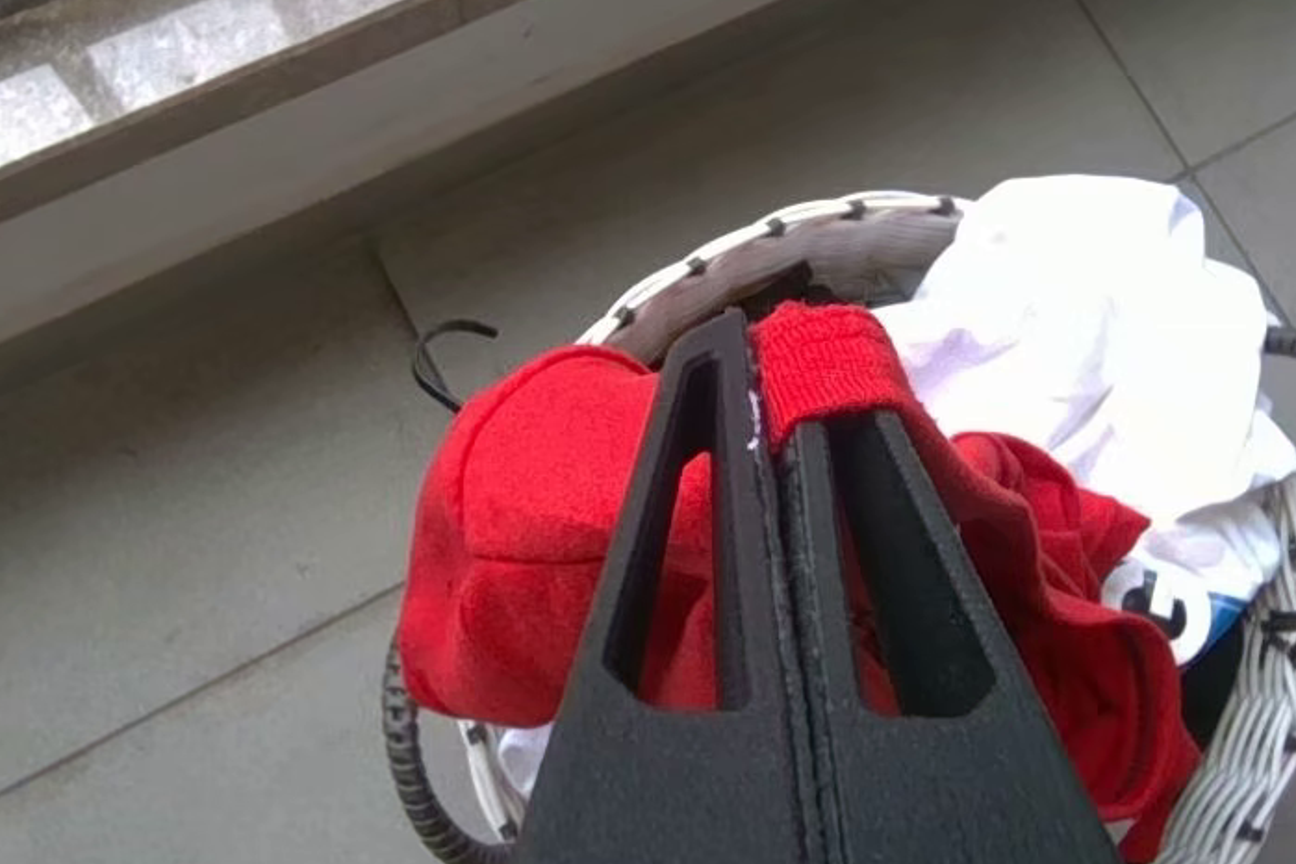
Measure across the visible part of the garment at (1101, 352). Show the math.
Physical span ≈ 20.1 cm
Edges: (970, 210), (1280, 545)
Span in the image = sqrt((1280 - 970)^2 + (545 - 210)^2) = 456 px
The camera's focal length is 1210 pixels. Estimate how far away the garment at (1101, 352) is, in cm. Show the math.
Distance = focal length * physical span / span in the image = 1210 * 20.1 / 456 = 53.3 cm
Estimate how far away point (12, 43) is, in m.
0.596
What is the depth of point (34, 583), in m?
0.808
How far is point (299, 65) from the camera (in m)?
0.625
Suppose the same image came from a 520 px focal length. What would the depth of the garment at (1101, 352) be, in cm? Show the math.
Distance = focal length * physical span / span in the image = 520 * 20.1 / 456 = 22.9 cm
